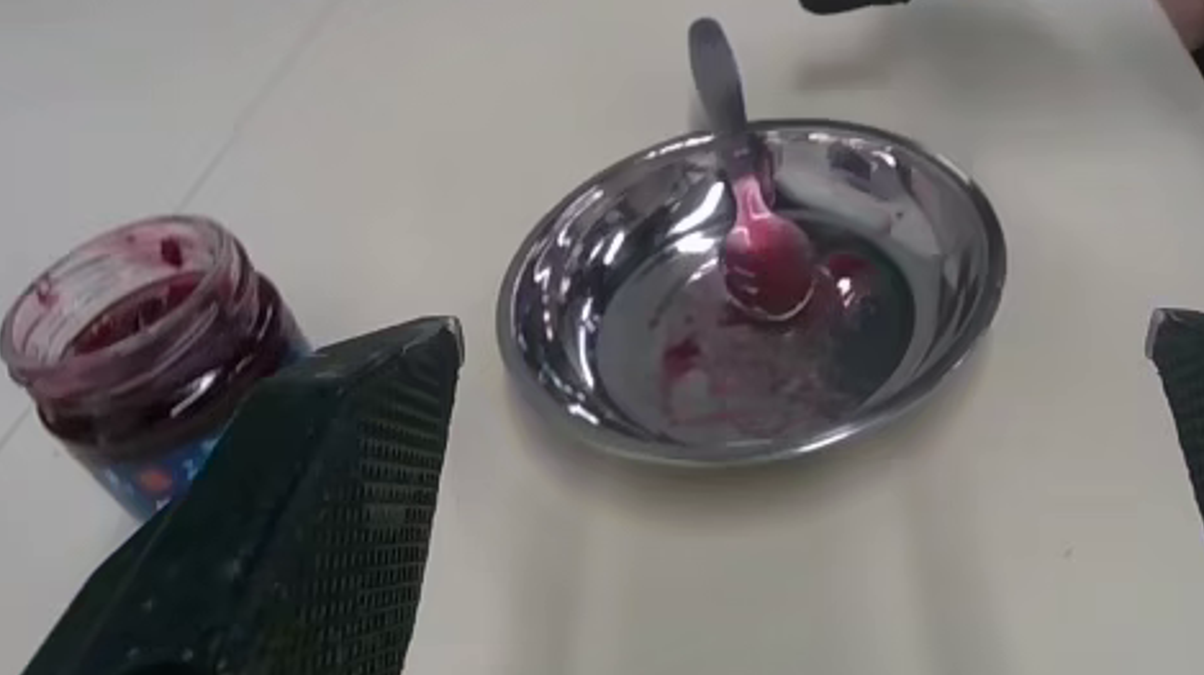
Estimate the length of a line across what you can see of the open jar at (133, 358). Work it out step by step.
Actual size ≈ 5.6 cm
Edge pixels: (55, 437), (242, 250)
Size in pixels = sqrt((242 - 55)^2 + (437 - 250)^2) = 264 px
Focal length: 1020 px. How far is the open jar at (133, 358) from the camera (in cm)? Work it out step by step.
Depth = focal length * actual size / size in pixels = 1020 * 5.6 / 264 = 21.6 cm
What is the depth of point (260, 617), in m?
0.060
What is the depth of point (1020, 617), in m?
0.217
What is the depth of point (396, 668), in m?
0.083
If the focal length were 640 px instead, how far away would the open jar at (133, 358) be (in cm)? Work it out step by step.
Depth = focal length * actual size / size in pixels = 640 * 5.6 / 264 = 13.6 cm
